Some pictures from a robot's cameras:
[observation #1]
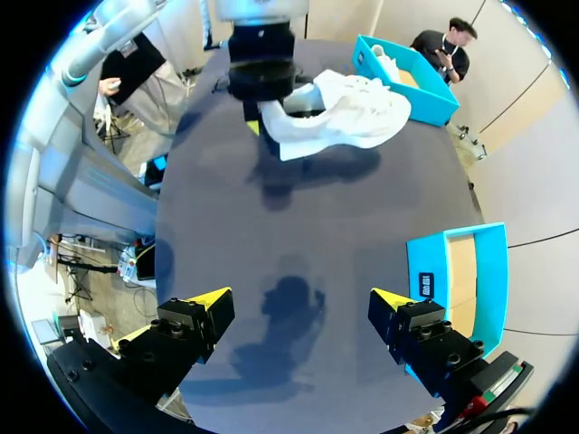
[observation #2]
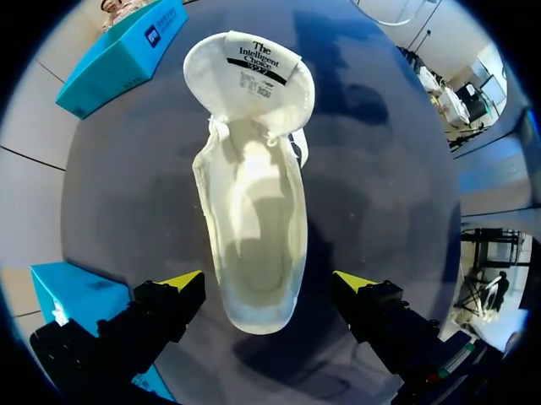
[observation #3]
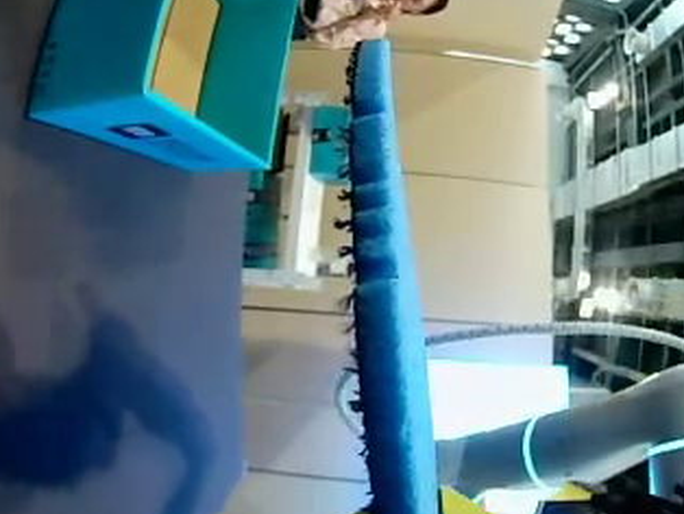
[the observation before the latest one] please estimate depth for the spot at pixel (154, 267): Somewhere near 0.210 metres.
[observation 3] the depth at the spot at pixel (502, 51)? That's 2.610 metres.
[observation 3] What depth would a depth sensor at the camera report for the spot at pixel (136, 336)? Roughly 0.573 metres from the viewpoint.
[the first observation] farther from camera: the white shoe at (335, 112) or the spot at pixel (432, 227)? The more distant is the spot at pixel (432, 227).
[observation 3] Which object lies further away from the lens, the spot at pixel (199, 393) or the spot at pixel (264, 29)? The spot at pixel (199, 393) is the more distant one.
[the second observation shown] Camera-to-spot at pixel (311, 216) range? It's 0.213 metres away.
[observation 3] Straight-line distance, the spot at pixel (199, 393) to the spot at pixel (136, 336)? ~0.249 metres
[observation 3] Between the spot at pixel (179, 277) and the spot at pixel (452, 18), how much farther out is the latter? About 1.701 metres further away.
